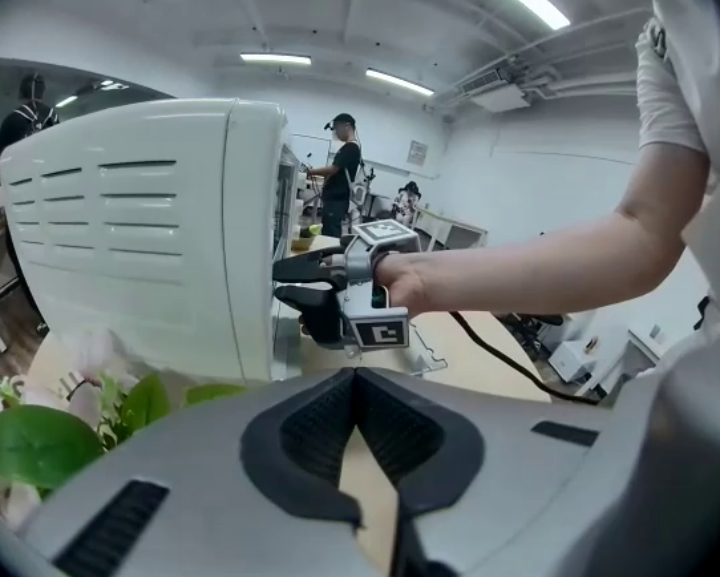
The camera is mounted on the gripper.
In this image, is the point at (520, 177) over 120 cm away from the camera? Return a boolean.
true
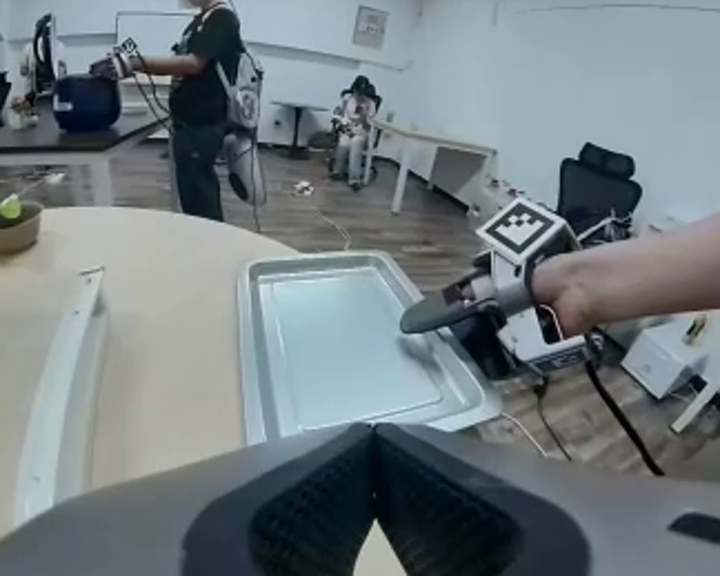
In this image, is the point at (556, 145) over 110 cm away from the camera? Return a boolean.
true
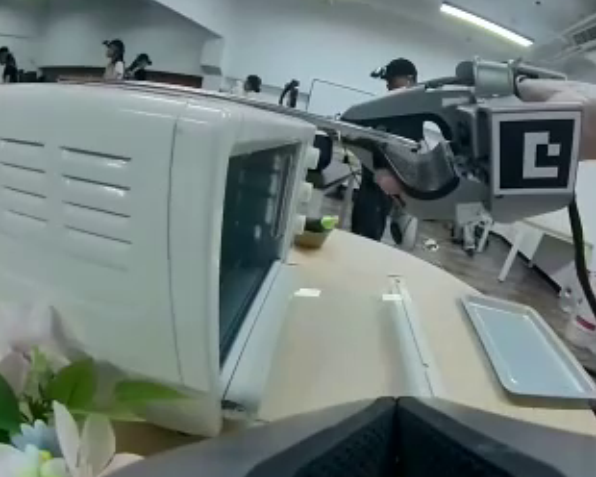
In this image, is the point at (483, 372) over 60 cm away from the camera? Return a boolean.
false
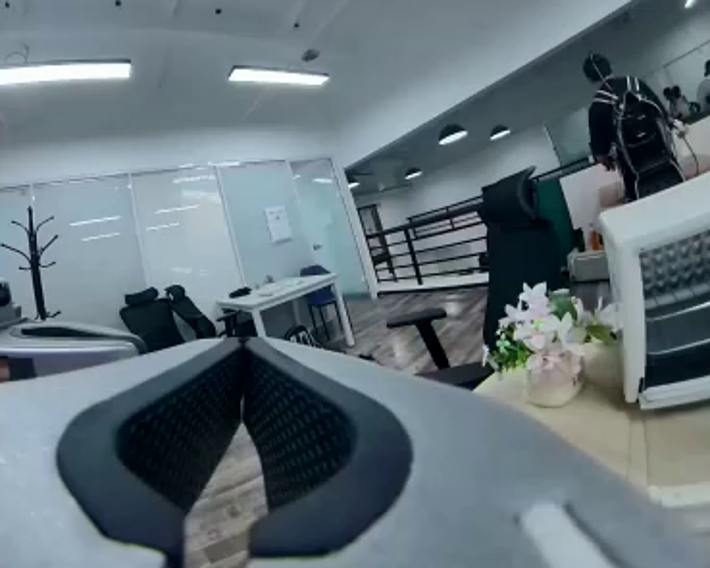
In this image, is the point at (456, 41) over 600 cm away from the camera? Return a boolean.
false
